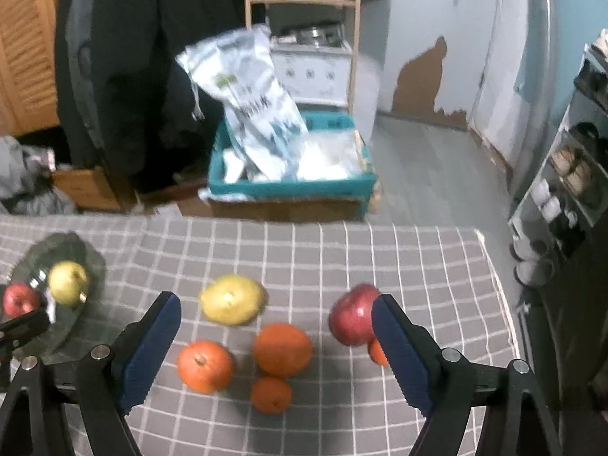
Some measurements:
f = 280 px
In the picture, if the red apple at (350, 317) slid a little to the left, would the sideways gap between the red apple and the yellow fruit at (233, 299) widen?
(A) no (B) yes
(A) no
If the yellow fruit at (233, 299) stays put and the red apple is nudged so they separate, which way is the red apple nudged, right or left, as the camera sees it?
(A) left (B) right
(B) right
